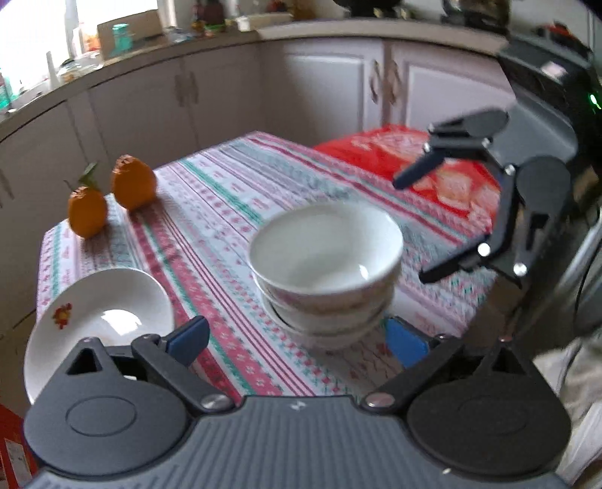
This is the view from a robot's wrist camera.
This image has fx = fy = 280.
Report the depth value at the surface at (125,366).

About 3.3 in

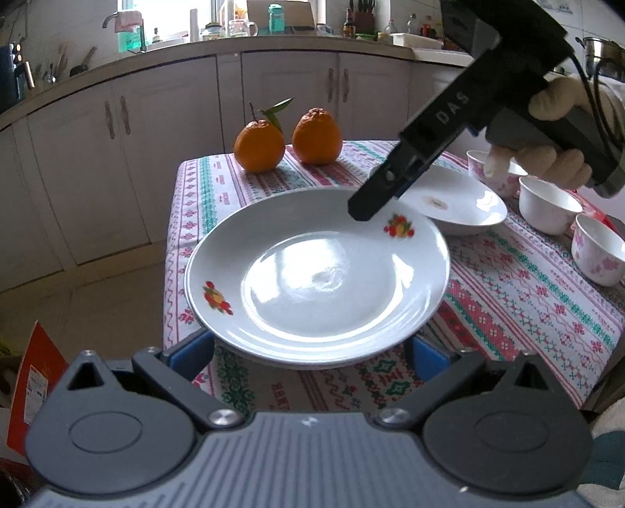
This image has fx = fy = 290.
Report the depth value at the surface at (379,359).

About 7.0 in

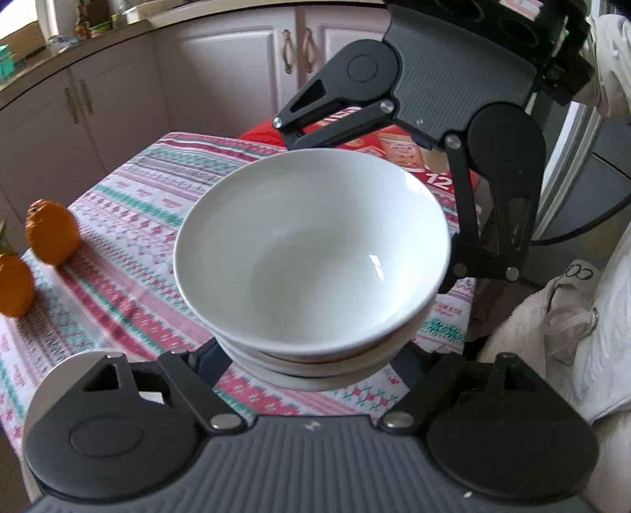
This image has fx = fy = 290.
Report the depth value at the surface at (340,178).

About 5.8 in

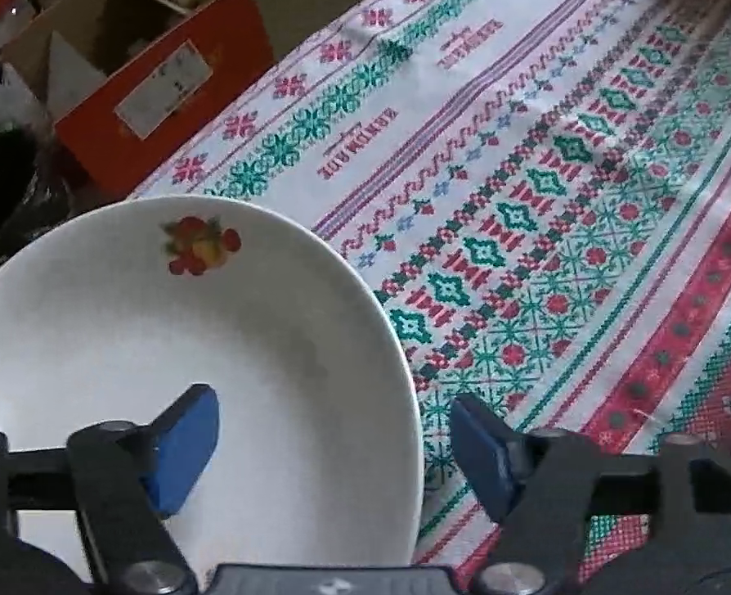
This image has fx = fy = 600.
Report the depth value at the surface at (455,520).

About 6.3 in

